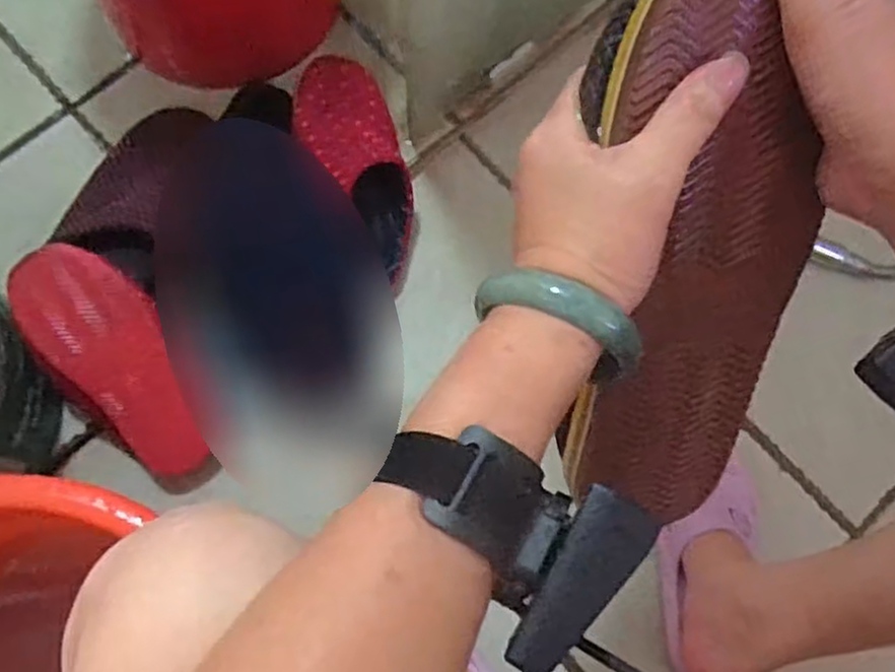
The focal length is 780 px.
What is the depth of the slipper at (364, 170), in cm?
78.0
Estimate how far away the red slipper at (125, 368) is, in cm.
73.9
